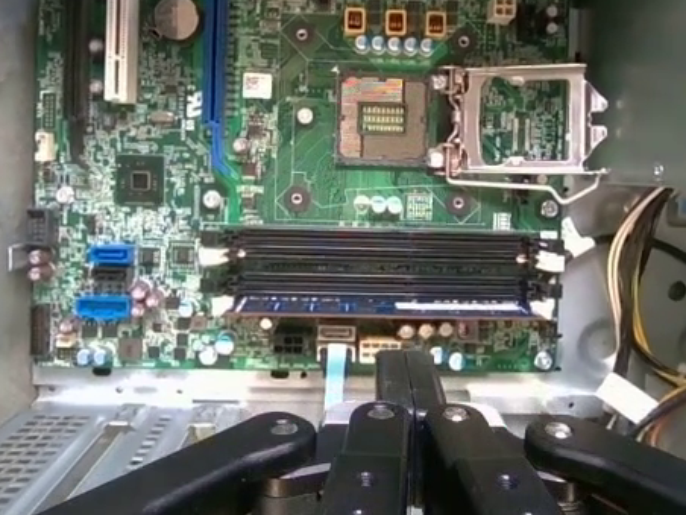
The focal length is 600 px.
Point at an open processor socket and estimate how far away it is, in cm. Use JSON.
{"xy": [383, 113], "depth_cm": 27.9}
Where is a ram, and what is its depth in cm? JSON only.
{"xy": [383, 304], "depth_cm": 26.6}
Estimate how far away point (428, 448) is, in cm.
11.1
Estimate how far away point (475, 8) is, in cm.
28.0
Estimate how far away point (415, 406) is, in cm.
12.7
